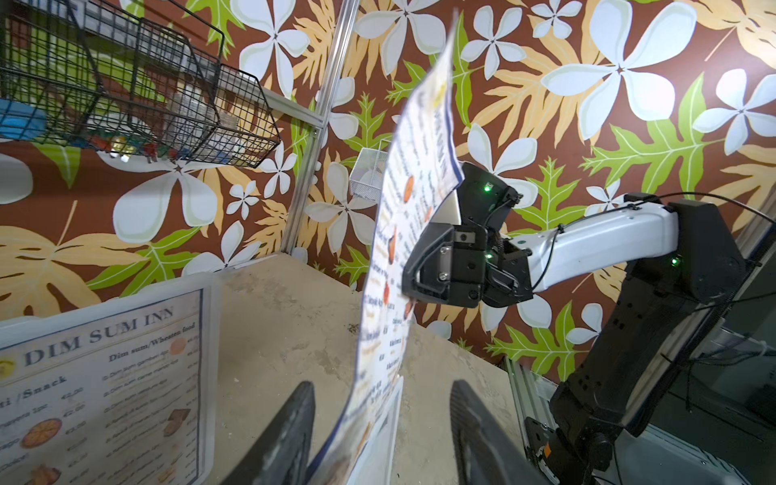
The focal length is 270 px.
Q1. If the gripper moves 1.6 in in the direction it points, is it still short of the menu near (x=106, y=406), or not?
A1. Yes

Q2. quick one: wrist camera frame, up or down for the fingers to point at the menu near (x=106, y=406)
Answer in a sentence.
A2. In the camera picture, the vertical way to aim at the menu near (x=106, y=406) is down.

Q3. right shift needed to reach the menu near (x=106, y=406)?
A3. No

